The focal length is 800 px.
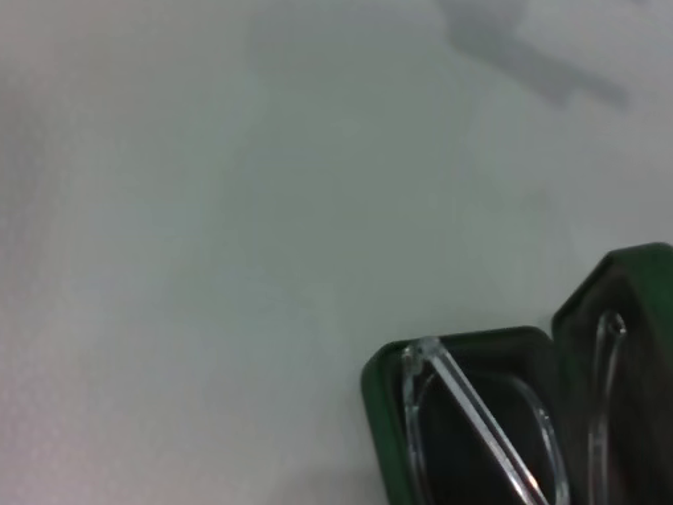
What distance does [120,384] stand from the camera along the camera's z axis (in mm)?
222

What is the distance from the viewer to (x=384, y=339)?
0.257m

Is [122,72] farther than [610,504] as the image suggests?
Yes

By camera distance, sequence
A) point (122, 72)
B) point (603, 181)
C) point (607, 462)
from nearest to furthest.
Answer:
point (607, 462) → point (122, 72) → point (603, 181)

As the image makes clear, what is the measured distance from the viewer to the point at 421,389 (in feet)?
0.780

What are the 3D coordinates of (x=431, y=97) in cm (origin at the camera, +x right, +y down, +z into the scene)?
(3.8, -6.1, 31.5)

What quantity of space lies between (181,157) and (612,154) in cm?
18.4

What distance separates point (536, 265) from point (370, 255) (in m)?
0.067

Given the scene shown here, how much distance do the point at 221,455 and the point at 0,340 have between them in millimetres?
66

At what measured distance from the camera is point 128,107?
0.867ft

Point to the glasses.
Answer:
(491, 446)

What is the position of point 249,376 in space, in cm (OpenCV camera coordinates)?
(-2.6, 3.6, 23.6)

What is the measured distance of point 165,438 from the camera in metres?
0.220

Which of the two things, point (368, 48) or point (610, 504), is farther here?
point (368, 48)

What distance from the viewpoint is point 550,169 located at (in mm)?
320

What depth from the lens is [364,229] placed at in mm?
274

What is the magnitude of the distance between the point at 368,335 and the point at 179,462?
0.234 ft

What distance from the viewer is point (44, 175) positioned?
0.797ft
